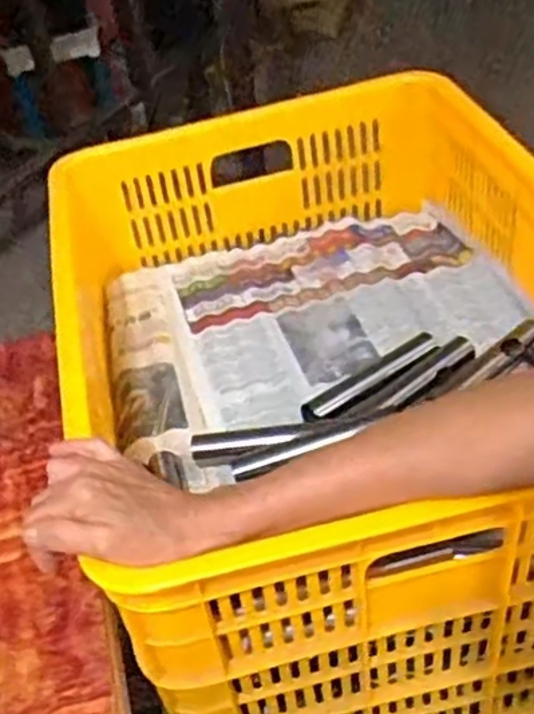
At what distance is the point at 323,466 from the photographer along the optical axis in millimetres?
470

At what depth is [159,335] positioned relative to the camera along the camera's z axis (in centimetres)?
86.4

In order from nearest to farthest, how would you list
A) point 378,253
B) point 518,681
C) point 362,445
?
point 362,445 < point 518,681 < point 378,253

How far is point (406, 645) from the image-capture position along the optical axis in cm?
56.5

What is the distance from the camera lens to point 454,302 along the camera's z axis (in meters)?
0.83

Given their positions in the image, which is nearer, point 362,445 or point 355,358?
point 362,445

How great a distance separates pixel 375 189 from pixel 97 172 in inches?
12.20

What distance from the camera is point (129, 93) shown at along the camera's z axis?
2.75m

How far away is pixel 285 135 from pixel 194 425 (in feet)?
1.18

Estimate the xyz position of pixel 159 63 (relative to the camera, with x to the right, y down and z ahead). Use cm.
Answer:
(-32.7, -84.7, 271.9)

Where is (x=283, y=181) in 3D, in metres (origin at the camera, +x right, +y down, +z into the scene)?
(0.016, -0.183, 0.974)

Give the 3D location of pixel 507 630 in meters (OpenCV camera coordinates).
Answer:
(0.173, 0.196, 0.568)

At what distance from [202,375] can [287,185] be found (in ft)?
0.92

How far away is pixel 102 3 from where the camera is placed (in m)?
2.44

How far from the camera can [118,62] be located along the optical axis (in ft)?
8.64

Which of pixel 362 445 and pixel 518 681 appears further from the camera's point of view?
pixel 518 681

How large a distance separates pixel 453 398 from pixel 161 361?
42.6 centimetres

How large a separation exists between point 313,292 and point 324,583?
1.418 ft

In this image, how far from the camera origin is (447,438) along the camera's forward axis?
1.477ft

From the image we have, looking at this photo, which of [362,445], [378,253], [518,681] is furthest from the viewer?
[378,253]

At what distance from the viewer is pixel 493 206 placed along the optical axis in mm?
823

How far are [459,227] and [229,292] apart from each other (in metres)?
0.25
